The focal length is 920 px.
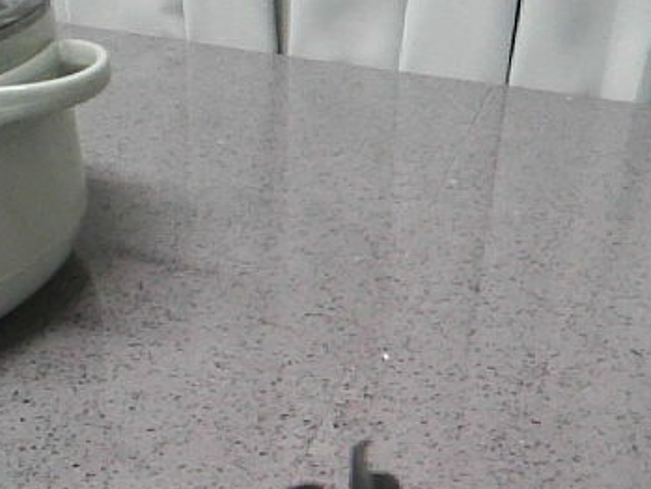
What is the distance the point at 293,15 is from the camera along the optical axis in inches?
31.28

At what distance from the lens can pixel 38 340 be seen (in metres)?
0.421

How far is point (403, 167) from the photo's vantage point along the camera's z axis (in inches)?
24.26

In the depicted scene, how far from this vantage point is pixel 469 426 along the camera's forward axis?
38.0cm

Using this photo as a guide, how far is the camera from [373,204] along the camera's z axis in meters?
0.563

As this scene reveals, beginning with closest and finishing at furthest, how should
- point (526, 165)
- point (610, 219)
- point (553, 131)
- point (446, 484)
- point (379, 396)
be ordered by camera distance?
point (446, 484) < point (379, 396) < point (610, 219) < point (526, 165) < point (553, 131)

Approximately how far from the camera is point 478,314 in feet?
1.505

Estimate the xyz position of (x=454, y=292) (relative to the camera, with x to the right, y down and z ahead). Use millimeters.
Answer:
(67, 25, 476)

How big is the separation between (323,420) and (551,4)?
468 mm

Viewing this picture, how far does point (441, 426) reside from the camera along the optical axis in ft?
1.246

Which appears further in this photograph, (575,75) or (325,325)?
(575,75)

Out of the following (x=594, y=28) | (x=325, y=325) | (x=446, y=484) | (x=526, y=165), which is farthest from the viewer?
(x=594, y=28)

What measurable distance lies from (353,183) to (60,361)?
24.3cm

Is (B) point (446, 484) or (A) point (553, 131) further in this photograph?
(A) point (553, 131)

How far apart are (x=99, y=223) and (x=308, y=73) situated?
0.299 m

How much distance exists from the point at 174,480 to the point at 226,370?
7.2 centimetres

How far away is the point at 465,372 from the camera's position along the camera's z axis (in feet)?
1.357

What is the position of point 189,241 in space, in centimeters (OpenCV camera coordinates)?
(-7.6, -0.1, 51.3)

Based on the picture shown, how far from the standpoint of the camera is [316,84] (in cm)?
74.8

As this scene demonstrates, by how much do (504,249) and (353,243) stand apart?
0.281ft

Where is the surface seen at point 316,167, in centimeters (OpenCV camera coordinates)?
(-0.6, -5.1, 61.0)

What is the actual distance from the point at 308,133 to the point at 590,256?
0.230 meters

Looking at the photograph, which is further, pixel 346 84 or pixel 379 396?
pixel 346 84
